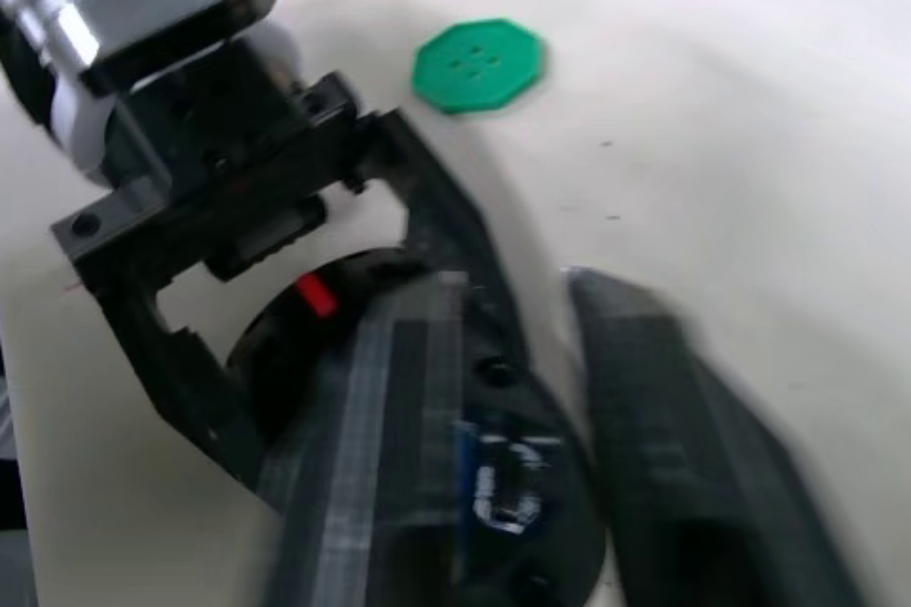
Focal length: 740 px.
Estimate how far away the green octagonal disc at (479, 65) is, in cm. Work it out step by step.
True size ≈ 4.4 cm
Endpoints: (415, 71), (541, 60)
Size in pixels = √((541 − 415)² + (71 − 60)²) = 126 px
Distance = focal length × true size / size in pixels = 740 × 4.4 / 126 = 25.8 cm
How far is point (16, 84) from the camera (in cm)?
18.8
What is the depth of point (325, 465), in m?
0.064
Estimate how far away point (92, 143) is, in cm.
17.7
